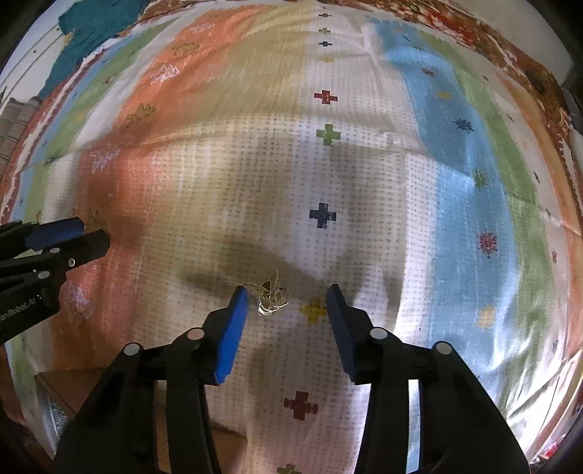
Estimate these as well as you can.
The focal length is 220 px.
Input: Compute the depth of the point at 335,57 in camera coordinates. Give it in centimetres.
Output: about 18.1 cm
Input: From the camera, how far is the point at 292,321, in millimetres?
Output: about 120 mm
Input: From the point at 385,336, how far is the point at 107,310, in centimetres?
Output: about 18.1 cm
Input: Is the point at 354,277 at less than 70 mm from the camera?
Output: no
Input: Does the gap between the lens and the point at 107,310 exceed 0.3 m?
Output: no
